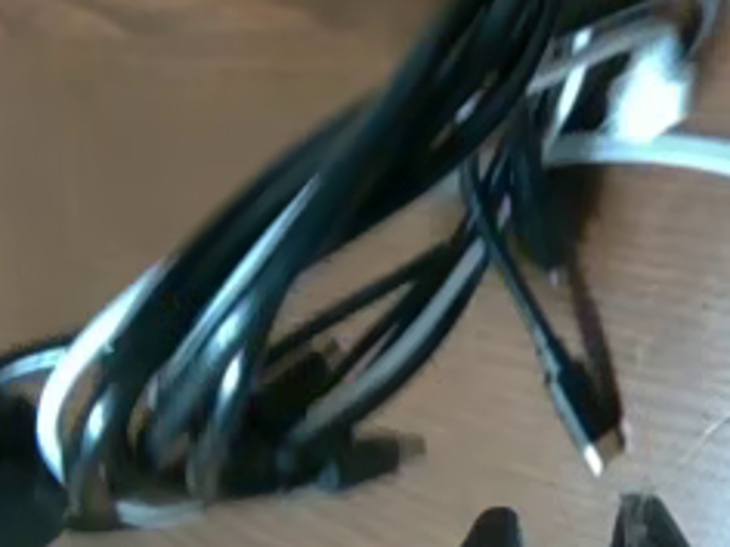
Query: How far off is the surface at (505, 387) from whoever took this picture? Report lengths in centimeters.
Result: 24.6 cm.
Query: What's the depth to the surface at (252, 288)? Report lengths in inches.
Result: 5.0 in.
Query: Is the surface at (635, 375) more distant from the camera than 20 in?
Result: No.
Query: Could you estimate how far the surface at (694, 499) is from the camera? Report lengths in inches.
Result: 8.4 in.
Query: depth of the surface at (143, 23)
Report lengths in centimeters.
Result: 32.3 cm.
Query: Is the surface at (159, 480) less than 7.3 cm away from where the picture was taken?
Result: No.
